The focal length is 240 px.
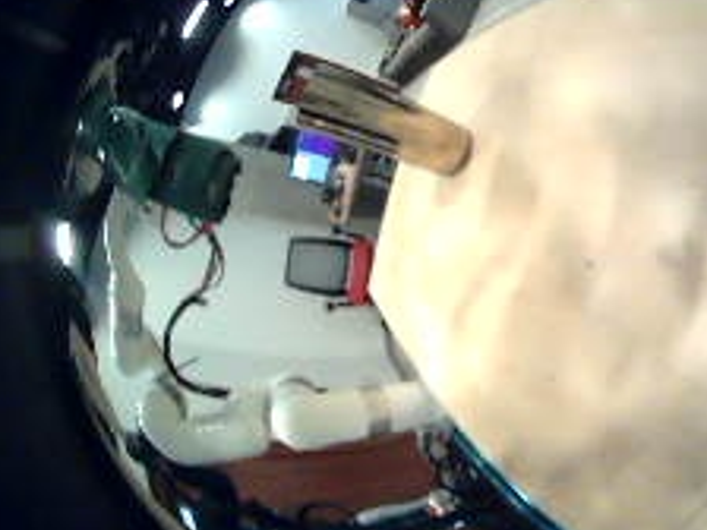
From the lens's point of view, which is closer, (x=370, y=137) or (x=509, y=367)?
(x=509, y=367)

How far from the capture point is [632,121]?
0.267ft

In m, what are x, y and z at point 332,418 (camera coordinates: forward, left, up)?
(0.383, 0.056, -0.246)

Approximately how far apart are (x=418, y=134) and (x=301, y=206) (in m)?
2.33

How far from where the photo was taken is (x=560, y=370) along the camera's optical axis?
0.529 feet

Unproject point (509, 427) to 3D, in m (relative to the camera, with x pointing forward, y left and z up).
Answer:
(0.218, -0.160, -0.211)

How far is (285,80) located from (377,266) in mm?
3976

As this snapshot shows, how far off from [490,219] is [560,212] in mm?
111

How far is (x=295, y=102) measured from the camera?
3.43 meters

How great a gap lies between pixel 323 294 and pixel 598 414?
199.8cm

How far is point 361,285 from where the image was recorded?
74.41 inches

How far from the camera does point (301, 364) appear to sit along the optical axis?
1.99 m

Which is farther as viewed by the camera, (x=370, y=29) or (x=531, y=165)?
(x=370, y=29)

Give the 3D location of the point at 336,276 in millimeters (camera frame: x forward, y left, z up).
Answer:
(2075, 143, -89)

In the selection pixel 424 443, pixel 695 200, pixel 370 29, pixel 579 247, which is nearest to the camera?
pixel 695 200

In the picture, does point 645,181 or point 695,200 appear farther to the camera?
point 645,181

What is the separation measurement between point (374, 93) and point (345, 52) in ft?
13.76

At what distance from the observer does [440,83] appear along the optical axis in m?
0.51

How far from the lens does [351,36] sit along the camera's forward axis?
3021 mm

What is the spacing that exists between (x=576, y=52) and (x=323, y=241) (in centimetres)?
201.1

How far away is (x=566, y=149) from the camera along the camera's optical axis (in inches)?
6.31

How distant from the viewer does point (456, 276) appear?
35.0cm

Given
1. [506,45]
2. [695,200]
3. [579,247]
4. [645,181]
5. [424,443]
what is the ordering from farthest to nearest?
[424,443]
[506,45]
[579,247]
[645,181]
[695,200]
